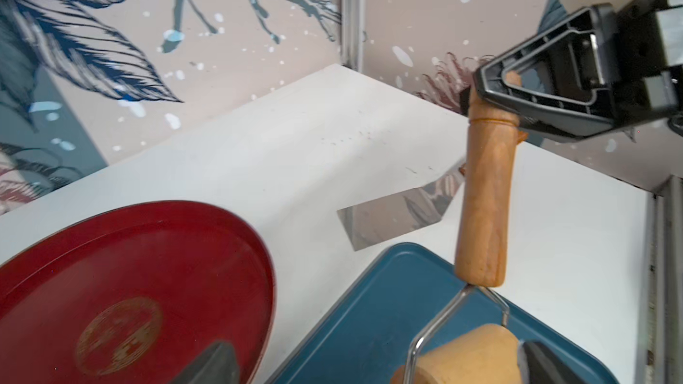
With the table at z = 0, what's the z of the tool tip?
About 24.4 centimetres.
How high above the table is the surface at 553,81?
About 26.4 centimetres.
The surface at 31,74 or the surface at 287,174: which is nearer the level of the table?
The surface at 287,174.
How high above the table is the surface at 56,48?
About 15.8 centimetres.
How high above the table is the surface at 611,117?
About 26.1 centimetres.
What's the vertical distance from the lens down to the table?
About 34.3 centimetres.
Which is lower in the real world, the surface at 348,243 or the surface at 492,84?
The surface at 348,243.
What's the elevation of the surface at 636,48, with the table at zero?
About 29.1 centimetres.
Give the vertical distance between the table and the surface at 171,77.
About 8.1 centimetres.
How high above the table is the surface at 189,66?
About 8.8 centimetres.
